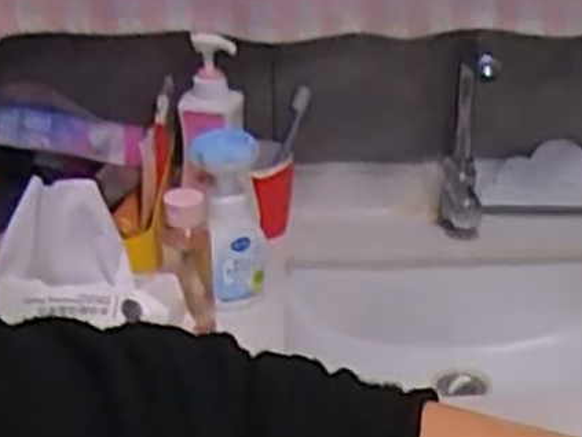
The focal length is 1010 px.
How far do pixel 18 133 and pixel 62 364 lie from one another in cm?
89.5

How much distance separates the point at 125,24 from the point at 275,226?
304mm

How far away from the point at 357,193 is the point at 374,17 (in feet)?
1.056

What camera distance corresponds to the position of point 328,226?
134.5 centimetres

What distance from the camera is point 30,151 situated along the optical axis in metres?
1.165

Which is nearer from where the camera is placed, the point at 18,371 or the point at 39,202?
the point at 18,371

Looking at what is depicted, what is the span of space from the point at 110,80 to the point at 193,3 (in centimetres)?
14.9

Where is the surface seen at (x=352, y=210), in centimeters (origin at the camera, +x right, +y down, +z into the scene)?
(8.2, -1.0, 133.9)

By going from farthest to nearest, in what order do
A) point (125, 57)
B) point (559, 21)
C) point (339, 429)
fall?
point (125, 57)
point (559, 21)
point (339, 429)

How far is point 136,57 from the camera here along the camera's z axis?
1.152 m

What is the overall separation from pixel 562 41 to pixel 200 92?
0.404 metres

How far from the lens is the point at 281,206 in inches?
49.17

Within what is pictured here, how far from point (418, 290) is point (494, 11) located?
1.151ft

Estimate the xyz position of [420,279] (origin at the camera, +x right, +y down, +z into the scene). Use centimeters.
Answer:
(15.8, 7.5, 122.7)

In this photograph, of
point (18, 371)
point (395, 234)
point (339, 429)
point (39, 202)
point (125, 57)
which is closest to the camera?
point (18, 371)

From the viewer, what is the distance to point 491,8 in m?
1.052

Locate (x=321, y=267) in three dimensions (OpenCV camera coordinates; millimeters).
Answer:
(37, 59, 1226)

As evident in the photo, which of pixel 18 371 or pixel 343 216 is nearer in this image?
pixel 18 371

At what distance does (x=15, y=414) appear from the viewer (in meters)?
0.279

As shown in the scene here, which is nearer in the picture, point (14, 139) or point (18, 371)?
point (18, 371)

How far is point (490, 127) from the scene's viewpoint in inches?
49.36

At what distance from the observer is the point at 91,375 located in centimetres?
31.1

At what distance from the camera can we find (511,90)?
3.857 feet
